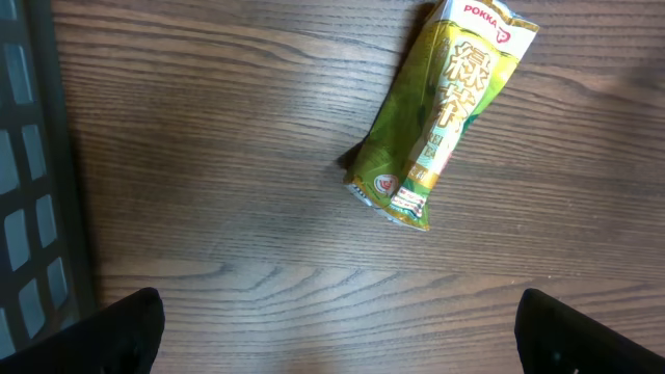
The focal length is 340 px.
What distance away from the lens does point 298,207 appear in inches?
9.52

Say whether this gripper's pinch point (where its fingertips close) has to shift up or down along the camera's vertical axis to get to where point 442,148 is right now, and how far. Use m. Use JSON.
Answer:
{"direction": "up", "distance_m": 0.054}

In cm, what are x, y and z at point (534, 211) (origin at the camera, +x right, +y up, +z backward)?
(15.7, -1.8, -26.3)

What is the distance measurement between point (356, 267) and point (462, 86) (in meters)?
0.152

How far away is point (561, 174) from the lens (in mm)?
256

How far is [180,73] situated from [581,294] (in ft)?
1.189

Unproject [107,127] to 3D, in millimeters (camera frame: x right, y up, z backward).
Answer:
(-145, 39, -214)

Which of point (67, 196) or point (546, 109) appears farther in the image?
point (546, 109)

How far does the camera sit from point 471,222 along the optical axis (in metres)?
0.260

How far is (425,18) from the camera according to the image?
0.214 metres

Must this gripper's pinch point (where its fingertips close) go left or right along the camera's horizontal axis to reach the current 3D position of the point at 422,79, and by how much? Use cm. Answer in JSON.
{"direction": "right", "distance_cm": 5.1}

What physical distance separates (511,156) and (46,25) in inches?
12.11

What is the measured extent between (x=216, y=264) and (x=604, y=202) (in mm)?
307

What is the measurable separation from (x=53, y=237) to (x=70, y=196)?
36 millimetres

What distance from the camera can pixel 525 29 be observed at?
0.177 metres

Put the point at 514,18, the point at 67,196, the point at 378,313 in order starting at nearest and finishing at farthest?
the point at 514,18 < the point at 67,196 < the point at 378,313

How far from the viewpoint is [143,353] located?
0.283ft

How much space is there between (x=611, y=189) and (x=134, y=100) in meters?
0.355

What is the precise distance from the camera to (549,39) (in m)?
0.226

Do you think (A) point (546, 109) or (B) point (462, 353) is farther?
(B) point (462, 353)

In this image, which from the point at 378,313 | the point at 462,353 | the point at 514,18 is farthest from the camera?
the point at 462,353

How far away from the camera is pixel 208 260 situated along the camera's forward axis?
0.808ft

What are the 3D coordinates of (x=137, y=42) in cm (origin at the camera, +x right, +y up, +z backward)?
(-11.9, 8.8, -20.2)

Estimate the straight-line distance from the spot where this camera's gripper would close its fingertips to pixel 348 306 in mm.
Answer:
186

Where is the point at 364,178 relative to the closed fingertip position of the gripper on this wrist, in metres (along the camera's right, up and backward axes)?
(0.018, 0.039, -0.098)

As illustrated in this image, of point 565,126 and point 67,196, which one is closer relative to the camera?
point 67,196

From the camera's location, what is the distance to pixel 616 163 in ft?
0.848
